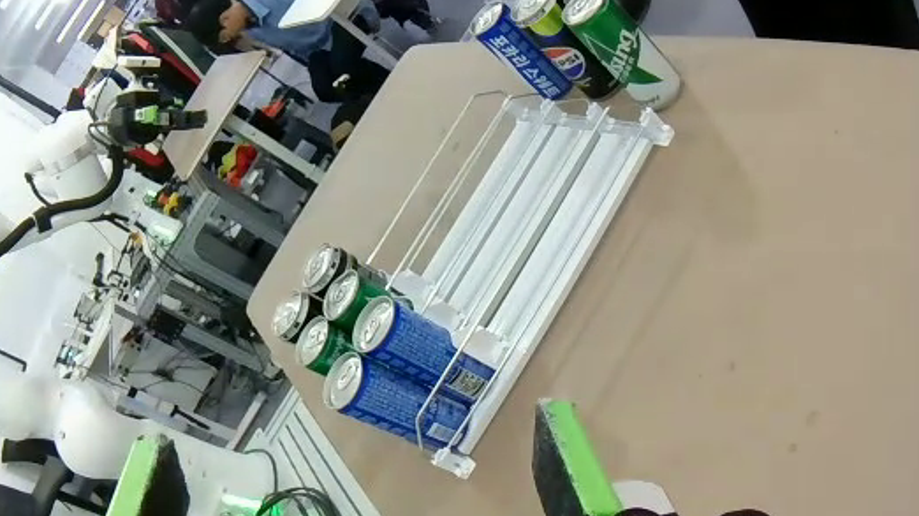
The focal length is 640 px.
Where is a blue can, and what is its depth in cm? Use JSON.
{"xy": [492, 27], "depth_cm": 66.7}
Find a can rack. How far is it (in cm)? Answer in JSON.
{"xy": [495, 282], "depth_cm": 65.1}
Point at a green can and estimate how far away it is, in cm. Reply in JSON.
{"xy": [323, 340], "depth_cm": 58.7}
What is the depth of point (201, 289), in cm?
309.2
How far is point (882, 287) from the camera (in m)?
0.346
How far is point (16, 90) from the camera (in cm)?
411.4
